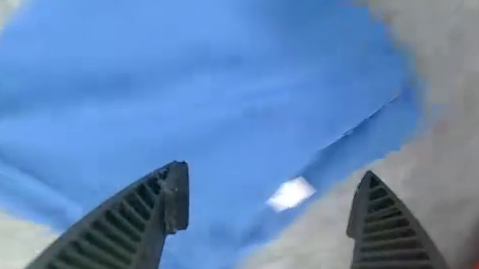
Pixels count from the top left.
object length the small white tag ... 2 centimeters
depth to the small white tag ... 22 centimeters
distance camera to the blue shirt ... 21 centimeters
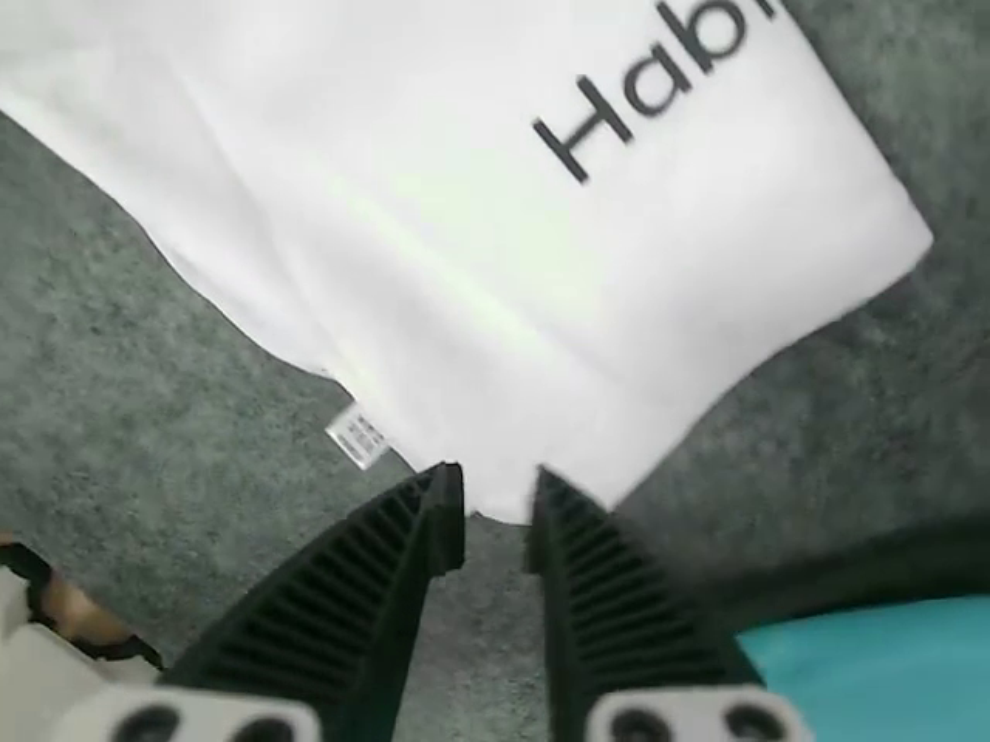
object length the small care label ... 2 centimeters
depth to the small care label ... 21 centimeters
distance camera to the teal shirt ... 20 centimeters
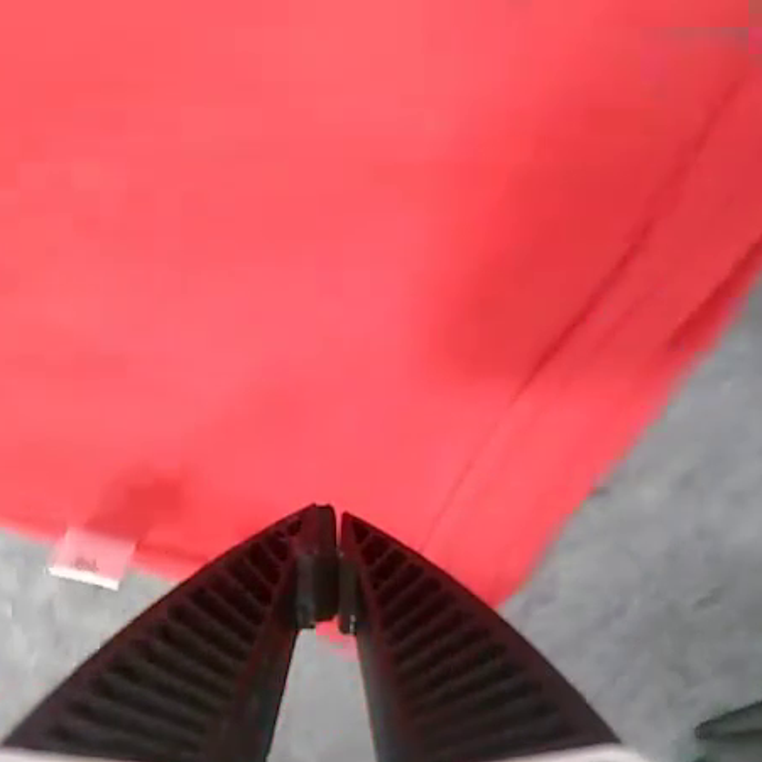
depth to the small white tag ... 19 centimeters
